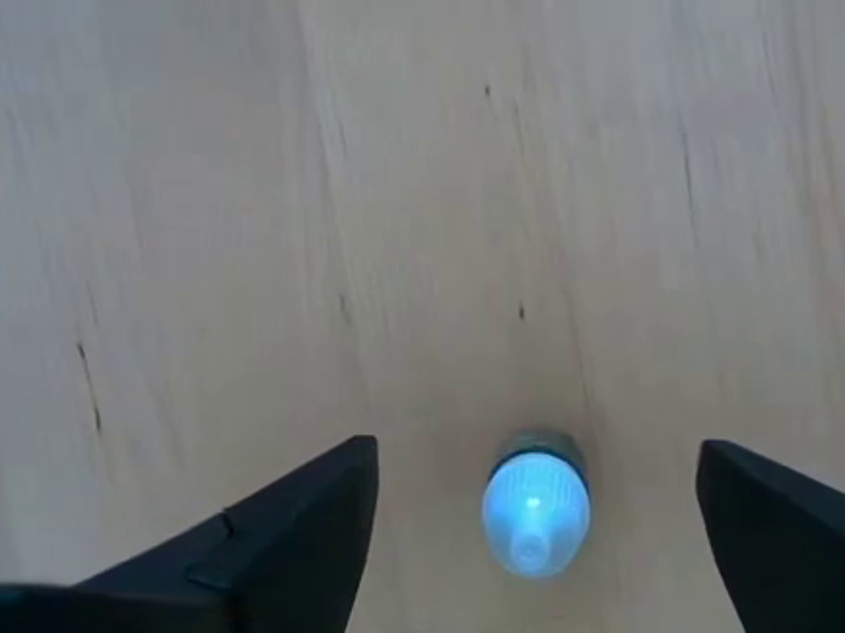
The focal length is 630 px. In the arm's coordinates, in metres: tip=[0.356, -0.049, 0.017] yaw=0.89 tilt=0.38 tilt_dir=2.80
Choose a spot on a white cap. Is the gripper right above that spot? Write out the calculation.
White cap: at (535, 515)
Spot straight below the gripper: (535, 465)
Error right in the picture: about 0.002 m
Error up in the picture: about -0.005 m
Picture right, in the arm's axes = (cos(yaw), sin(yaw)) = (cos(0.89), sin(0.89)) = (0.629, 0.777)
Picture up, in the arm's axes = (-sin(yaw), cos(yaw)) = (-0.777, 0.629)
Move = error right * picture right + error up * picture up = 0.002 * (0.629, 0.777) + (-0.005) * (-0.777, 0.629) = (0.005, -0.002) m
Goal = tip + move = (0.356, -0.049) + (0.005, -0.002) = (0.361, -0.051) m
Distance to move = sqrt(0.005^2 + (-0.002)^2) = 0.005 m
Lined up (within 0.02 m)? 0.005 < 0.02, so yes
